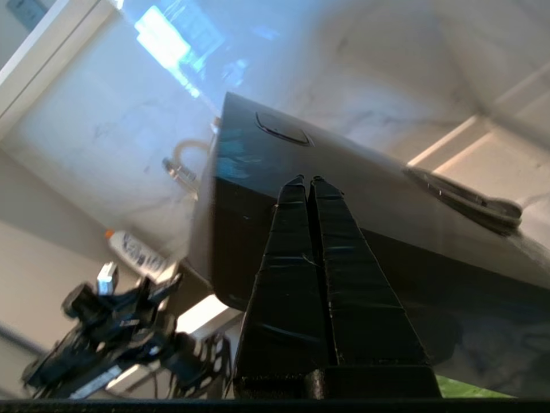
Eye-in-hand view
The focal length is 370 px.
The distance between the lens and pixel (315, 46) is 685 mm.
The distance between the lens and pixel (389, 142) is 761 mm.
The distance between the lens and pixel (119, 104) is 1230 mm.
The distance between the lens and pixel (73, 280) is 1187 mm.
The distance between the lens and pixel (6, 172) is 1224 mm.
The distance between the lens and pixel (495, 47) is 525 mm.
